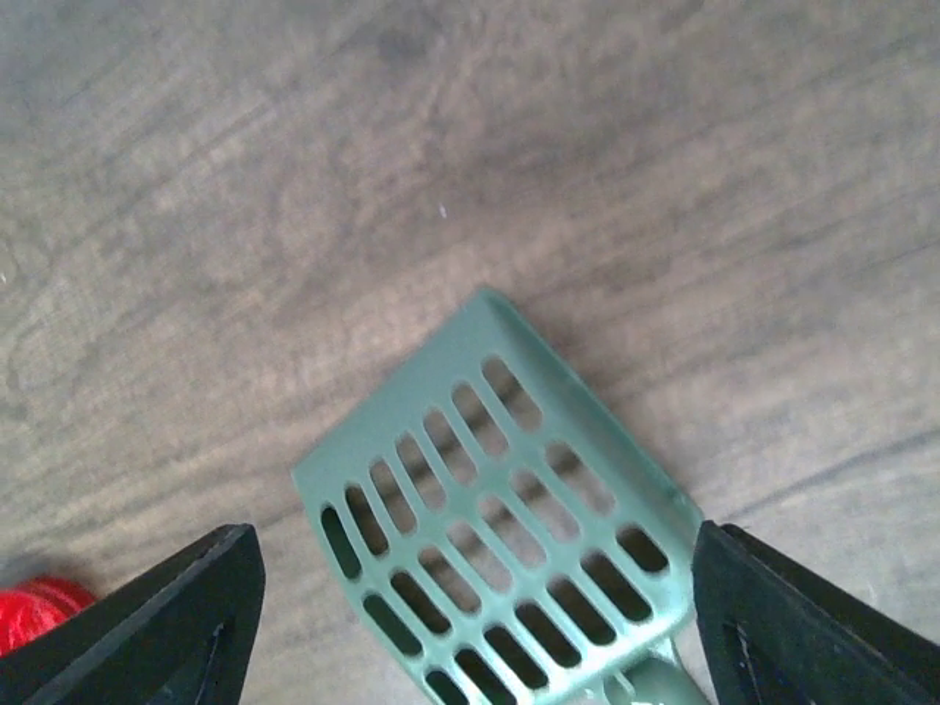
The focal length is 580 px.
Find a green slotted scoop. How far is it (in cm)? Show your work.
Pixel: (504, 536)
Edge pixels: (404, 668), (642, 452)
Size in pixels = sqrt((642 - 404)^2 + (668 - 452)^2) = 321 px
Physical size ≈ 8.6 cm
Distance = focal length * physical size / size in pixels = 580 * 8.6 / 321 = 15.5 cm
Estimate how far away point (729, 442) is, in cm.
14.6
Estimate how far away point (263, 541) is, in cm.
18.4
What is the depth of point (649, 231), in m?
0.144
